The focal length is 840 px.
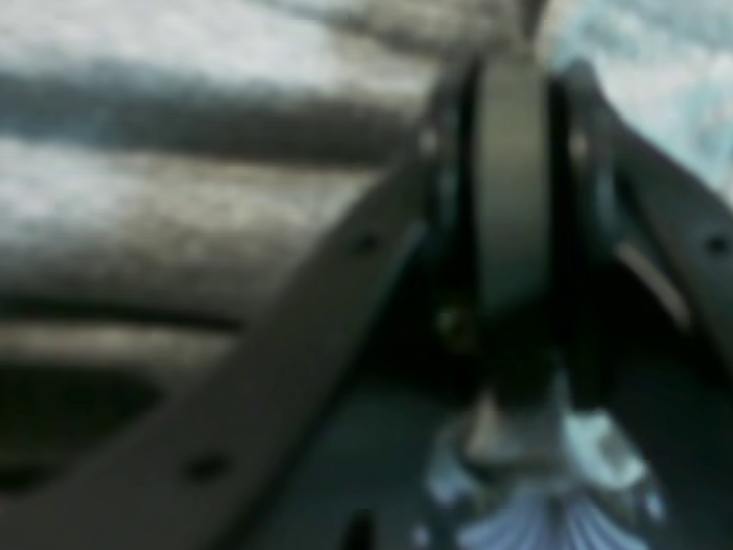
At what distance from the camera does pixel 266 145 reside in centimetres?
13.6

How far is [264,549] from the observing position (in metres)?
0.061

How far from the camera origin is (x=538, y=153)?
0.312ft

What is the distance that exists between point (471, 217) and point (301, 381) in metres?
0.034

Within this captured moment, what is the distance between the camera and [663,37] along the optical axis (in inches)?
5.33

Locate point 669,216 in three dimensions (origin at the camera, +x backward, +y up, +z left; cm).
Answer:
(-8.3, 0.6, -3.1)

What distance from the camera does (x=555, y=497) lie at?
0.492 feet

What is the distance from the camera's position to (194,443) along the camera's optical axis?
0.218 ft

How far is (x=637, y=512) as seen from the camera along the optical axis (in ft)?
0.489

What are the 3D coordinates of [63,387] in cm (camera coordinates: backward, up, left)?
(-14.0, -1.6, 4.4)

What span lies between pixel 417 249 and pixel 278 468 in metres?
0.031

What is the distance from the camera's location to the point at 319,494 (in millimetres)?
68

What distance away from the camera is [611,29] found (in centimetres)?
13.4

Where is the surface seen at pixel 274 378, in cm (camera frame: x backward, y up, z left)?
(-7.2, -0.8, 0.7)

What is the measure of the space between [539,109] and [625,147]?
0.011 meters

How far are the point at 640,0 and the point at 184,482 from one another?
111 mm
